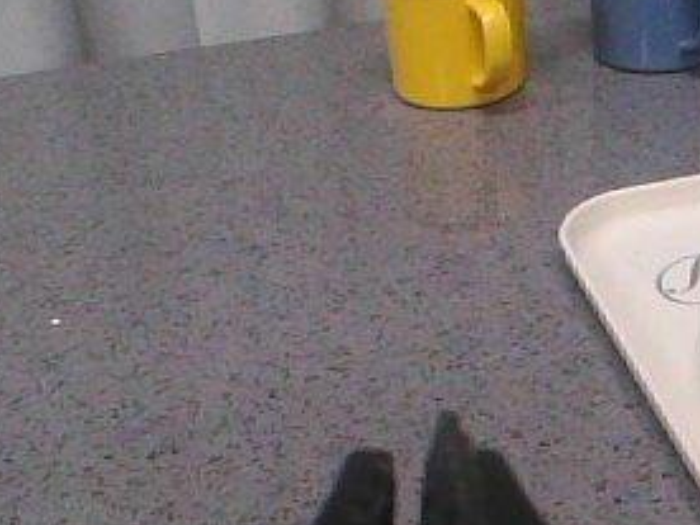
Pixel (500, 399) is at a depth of 40 centimetres.
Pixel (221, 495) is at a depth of 38 centimetres.
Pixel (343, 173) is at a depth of 56 centimetres.
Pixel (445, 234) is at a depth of 50 centimetres.
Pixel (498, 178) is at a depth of 54 centimetres.
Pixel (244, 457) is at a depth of 39 centimetres.
